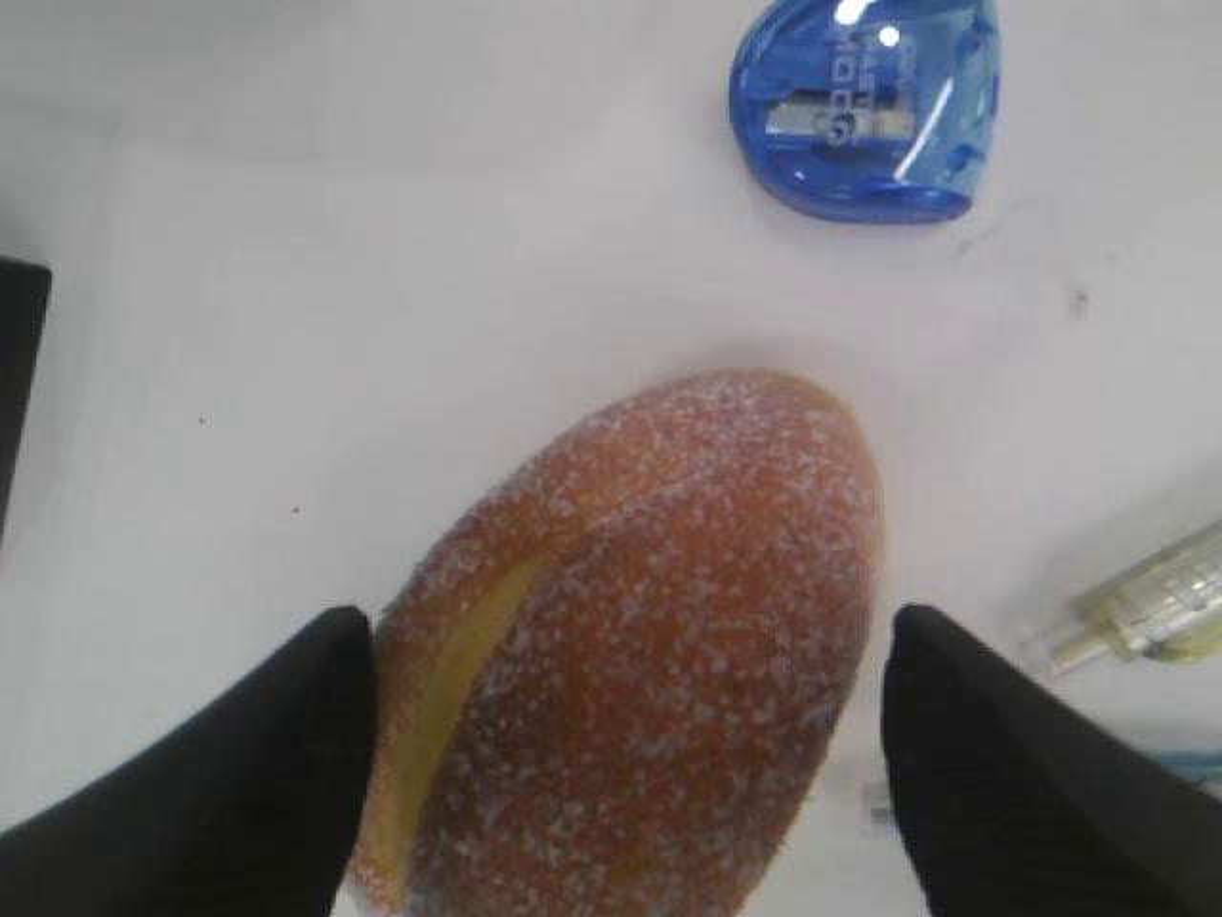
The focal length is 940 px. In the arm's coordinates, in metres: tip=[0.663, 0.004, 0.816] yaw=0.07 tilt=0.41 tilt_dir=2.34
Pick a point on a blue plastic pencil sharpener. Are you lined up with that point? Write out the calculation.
Blue plastic pencil sharpener: pixel (869, 106)
Where the gripper would land: (631, 675)
Offset right in the picture ≈ 0.027 m
Offset up in the picture ≈ 0.078 m
Picture right, in the arm's axes = (cos(yaw), sin(yaw)) = (cos(0.07), sin(0.07)) = (0.998, 0.070)
Picture up, in the arm's axes = (-sin(yaw), cos(yaw)) = (-0.070, 0.998)
Move = offset right * picture right + offset up * picture up = 0.027 * (0.998, 0.070) + 0.078 * (-0.070, 0.998) = (0.021, 0.080) m
New position = tip + move = (0.663, 0.004) + (0.021, 0.080) = (0.684, 0.084) m
Distance to move = sqrt(0.021^2 + 0.080^2) = 0.083 m
Lined up (within 0.02 m)? 0.083 >= 0.02, so no
